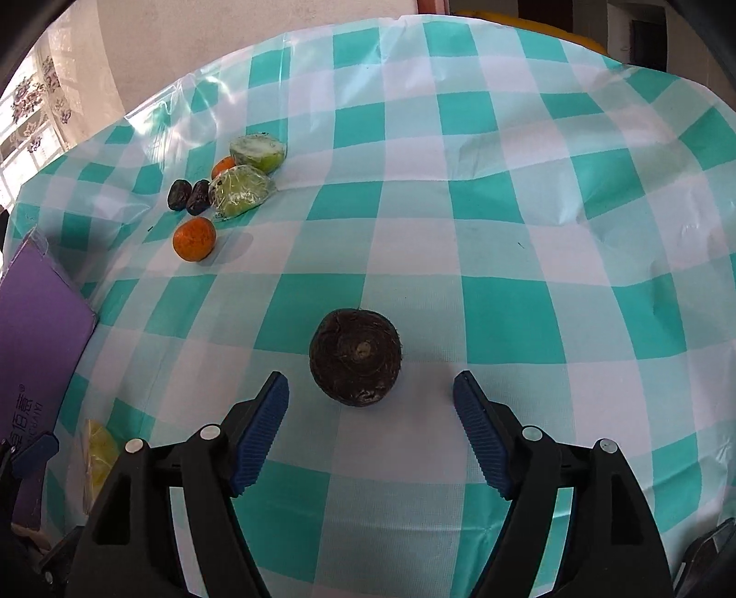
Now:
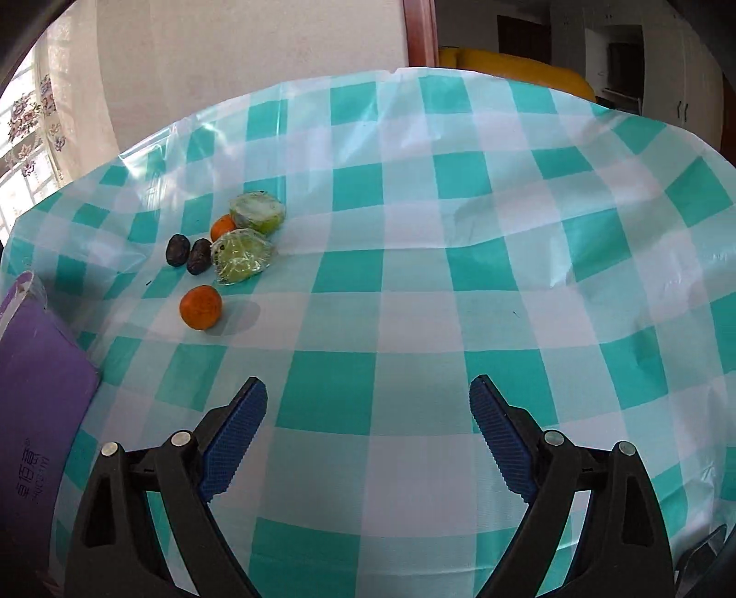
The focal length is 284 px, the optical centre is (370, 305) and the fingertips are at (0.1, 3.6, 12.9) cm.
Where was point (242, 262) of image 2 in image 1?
[239, 196]
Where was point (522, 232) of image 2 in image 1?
[528, 167]
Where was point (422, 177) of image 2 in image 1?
[426, 115]
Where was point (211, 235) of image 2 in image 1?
[212, 176]
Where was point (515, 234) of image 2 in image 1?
[522, 168]
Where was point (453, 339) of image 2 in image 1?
[450, 264]
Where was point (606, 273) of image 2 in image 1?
[618, 211]
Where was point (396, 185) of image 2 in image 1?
[399, 121]
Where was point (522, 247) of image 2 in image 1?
[529, 181]
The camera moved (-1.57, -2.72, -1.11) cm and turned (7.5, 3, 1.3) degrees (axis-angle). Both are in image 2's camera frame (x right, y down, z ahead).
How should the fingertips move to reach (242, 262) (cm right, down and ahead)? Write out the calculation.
Match in image 1: (239, 196)
Lens distortion: too large to triangulate
Depth by eye ≈ 24.0 cm
Right of the camera ≈ -11.7 cm
Down from the camera ≈ -3.9 cm
Offset = (right, down, depth) - fingertips = (-11.7, -3.9, 24.0) - (0.1, 3.6, 12.9) = (-11.8, -7.5, 11.1) cm
Is that point where the fingertips would close? no
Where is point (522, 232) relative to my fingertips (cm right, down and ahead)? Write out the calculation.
Match in image 1: (528, 167)
Lens distortion: too large to triangulate
Depth by eye ≈ 21.9 cm
Right of the camera ≈ 13.4 cm
Down from the camera ≈ -6.4 cm
Offset = (right, down, depth) - fingertips = (13.4, -6.4, 21.9) - (0.1, 3.6, 12.9) = (13.3, -10.0, 9.0) cm
Is that point where the fingertips would close? no
